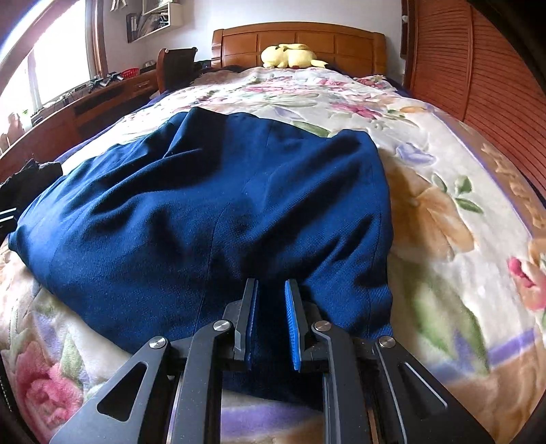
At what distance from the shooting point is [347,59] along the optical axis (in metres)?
1.141

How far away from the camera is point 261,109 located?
43.7cm

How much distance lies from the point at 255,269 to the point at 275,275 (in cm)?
1.3

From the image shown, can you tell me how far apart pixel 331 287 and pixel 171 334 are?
9.0 cm

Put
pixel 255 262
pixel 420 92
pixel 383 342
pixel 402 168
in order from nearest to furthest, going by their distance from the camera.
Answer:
pixel 383 342
pixel 255 262
pixel 402 168
pixel 420 92

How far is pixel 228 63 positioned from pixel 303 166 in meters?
1.788

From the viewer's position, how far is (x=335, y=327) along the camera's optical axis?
72mm

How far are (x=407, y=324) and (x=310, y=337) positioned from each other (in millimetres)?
86

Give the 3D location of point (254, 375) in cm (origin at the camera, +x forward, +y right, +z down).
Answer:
(8.8, -0.9, 7.1)

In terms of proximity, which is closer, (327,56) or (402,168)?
(402,168)

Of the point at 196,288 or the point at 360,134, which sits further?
the point at 360,134

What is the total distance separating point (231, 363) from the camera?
6.0 centimetres

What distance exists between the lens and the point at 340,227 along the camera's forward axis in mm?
138

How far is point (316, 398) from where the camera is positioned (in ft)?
0.278

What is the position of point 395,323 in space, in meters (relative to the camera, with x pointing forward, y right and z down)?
(0.111, 0.079, 0.059)

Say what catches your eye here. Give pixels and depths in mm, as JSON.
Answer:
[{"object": "chair", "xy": [176, 68], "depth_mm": 961}]

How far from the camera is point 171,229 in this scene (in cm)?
13.4

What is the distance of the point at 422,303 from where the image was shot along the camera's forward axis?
116mm
